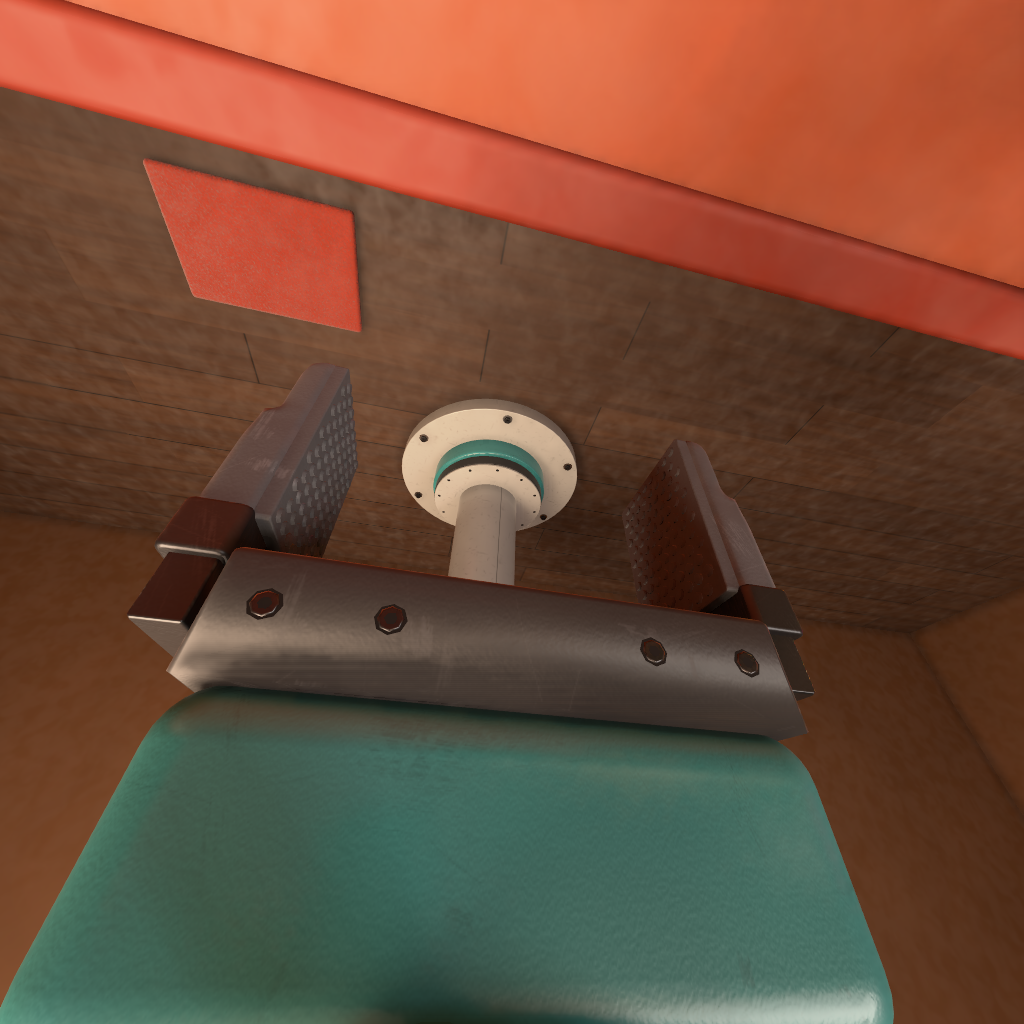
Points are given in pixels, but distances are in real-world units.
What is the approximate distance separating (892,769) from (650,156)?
2420 mm

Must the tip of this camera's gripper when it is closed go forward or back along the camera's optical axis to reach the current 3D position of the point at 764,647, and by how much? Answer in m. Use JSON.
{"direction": "back", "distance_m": 0.056}

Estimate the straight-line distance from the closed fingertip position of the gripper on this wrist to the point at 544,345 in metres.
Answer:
0.921

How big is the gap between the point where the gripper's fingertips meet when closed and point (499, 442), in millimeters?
1017

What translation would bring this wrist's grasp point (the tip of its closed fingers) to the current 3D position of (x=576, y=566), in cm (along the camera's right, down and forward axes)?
(27.4, 25.0, 158.4)

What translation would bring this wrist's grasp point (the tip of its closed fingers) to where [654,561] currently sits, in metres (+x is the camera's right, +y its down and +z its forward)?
(0.044, 0.034, -0.007)

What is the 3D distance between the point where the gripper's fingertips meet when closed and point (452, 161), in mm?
103

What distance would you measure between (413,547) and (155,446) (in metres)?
0.873

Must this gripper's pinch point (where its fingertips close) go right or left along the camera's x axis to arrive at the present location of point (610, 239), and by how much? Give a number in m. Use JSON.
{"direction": "right", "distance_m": 0.039}

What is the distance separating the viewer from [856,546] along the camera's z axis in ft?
5.090

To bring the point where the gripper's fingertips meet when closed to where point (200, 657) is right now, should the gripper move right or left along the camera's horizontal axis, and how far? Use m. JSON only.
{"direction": "left", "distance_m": 0.039}

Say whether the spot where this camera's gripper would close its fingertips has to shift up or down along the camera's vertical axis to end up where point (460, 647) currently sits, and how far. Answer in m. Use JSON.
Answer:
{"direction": "down", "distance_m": 0.039}

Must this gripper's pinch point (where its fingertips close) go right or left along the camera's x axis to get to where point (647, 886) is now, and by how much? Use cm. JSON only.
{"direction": "right", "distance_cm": 1.7}

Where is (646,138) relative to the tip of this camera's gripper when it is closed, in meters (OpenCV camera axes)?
(0.046, -0.106, 0.006)

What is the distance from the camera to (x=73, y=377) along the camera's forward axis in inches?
42.07

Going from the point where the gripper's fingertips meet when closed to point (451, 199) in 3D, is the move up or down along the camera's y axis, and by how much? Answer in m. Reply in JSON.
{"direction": "up", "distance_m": 0.094}

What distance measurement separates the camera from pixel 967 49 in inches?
4.69

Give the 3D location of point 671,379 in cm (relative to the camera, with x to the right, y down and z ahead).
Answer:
(40.4, -33.6, 102.6)

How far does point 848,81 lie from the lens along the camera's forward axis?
12.5 cm
